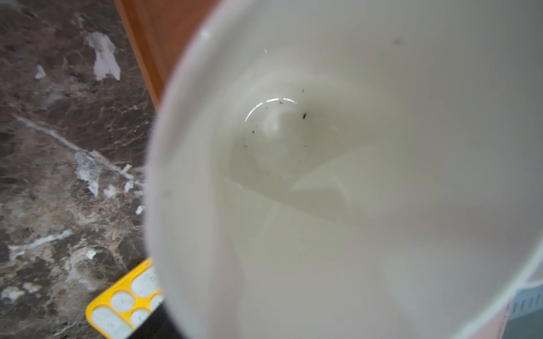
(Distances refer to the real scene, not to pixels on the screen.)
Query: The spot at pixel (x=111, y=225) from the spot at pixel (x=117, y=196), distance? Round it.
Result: 2 centimeters
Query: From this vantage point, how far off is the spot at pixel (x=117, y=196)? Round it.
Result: 13 centimeters
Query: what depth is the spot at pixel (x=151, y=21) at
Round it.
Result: 10 centimeters
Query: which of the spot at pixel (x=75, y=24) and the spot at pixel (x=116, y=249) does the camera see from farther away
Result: the spot at pixel (x=116, y=249)
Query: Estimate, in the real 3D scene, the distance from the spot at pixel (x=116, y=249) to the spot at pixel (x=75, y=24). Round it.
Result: 14 centimeters
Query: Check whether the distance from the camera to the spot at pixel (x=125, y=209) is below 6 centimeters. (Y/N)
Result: N
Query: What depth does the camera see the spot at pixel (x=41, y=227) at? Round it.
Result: 13 centimeters
